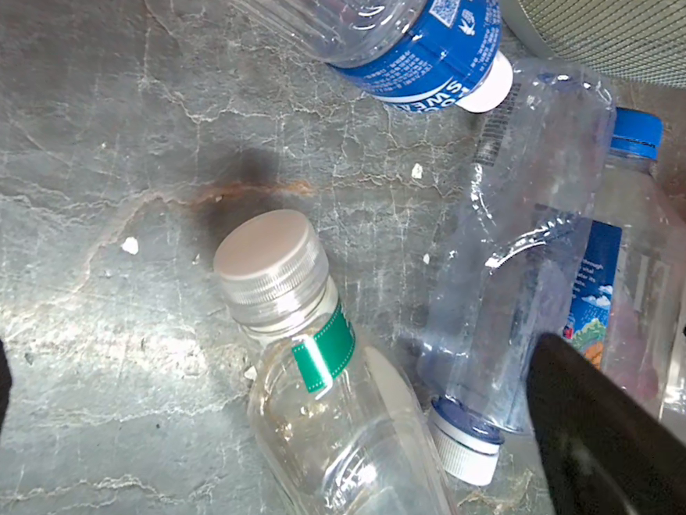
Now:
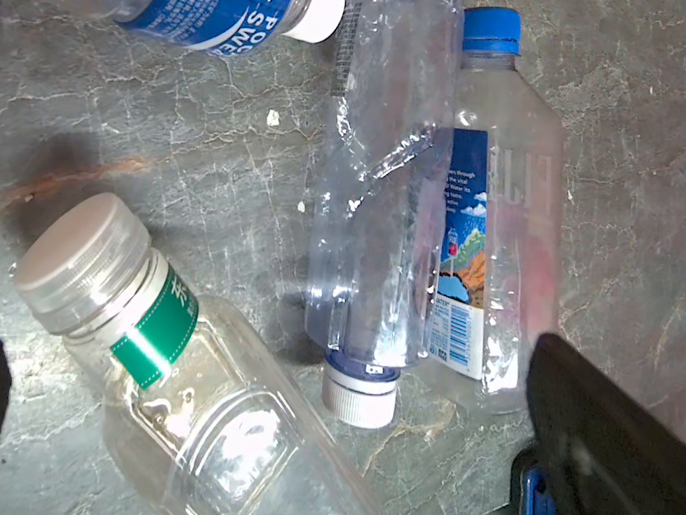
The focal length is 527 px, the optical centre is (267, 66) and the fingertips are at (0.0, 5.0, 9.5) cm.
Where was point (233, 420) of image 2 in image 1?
[375, 440]
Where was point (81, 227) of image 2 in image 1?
[279, 237]
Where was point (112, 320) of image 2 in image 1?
[297, 326]
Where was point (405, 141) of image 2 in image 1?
[551, 222]
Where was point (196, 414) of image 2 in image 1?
[349, 425]
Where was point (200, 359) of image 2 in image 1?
[356, 378]
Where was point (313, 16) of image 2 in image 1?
[483, 90]
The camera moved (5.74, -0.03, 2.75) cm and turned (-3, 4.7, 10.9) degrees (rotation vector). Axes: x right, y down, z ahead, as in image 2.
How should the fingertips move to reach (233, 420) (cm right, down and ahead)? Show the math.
In image 1: (375, 440)
Lens distortion: small
With the camera's turn undone = (375, 440) rotated by (3, -4.7, -10.9) degrees = (390, 372)
Shift in x = 390 - 233 = 157 px
Pixels from centre = 390 - 267 = 123 px
Depth = (focal length * move right - pixels from centre * move ahead) / shift = (527 * 5.74 - 123 * 2.75) / 157 = (3024.98 - 338.25) / 157 = 2686.73 / 157 = 17.1 cm
Right of the camera ≈ -1.1 cm
Down from the camera ≈ 10.8 cm
From the fingertips = (right, down, depth) - fingertips = (-1.1, 10.8, 17.1) - (0.0, 5.0, 9.5) = (-1.1, 5.8, 7.6) cm
Is that point where the fingertips would close? no
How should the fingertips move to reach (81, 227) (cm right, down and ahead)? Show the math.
In image 1: (279, 237)
Lens distortion: small
With the camera's turn undone = (279, 237) rotated by (3, -4.7, -10.9) degrees = (265, 206)
Shift in x = 265 - 81 = 184 px
Pixels from centre = 265 - 267 = -2 px
Depth = (focal length * move right - pixels from centre * move ahead) / shift = (527 * 5.74 - (-2) * 2.75) / 184 = (3024.98 - (-5.5)) / 184 = 3030.48 / 184 = 16.5 cm
Right of the camera ≈ -5.8 cm
Down from the camera ≈ 4.7 cm
From the fingertips = (right, down, depth) - fingertips = (-5.8, 4.7, 16.5) - (0.0, 5.0, 9.5) = (-5.8, -0.3, 7.0) cm
Is that point where the fingertips would close? no
